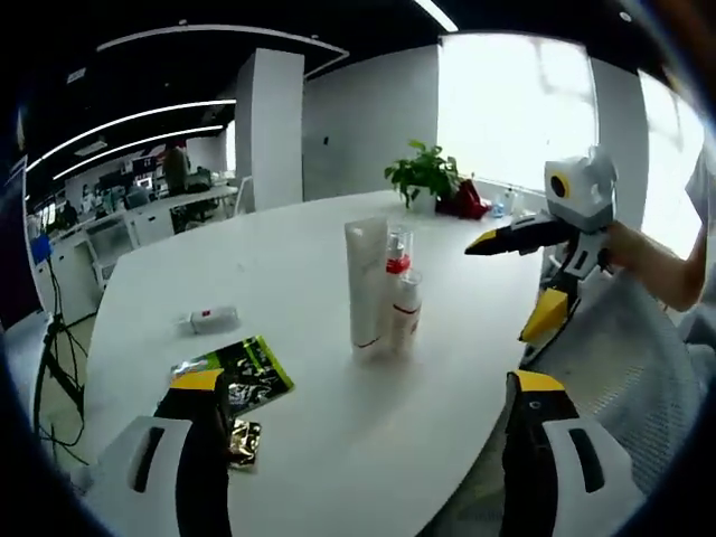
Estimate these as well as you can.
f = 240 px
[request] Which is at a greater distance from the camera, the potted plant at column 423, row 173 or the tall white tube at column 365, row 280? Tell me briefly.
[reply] The more distant is the potted plant.
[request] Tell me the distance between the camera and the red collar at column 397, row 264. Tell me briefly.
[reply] 278 millimeters, roughly.
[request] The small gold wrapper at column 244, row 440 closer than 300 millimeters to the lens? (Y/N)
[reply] Y
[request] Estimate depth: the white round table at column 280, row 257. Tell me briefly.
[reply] Its depth is about 598 millimeters.
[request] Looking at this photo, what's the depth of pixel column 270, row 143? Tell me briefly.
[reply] It's about 2405 millimeters away.
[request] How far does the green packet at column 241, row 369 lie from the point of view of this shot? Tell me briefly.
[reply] Its depth is about 267 millimeters.
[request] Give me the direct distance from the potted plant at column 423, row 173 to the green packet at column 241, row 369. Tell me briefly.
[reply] About 1011 millimeters apart.
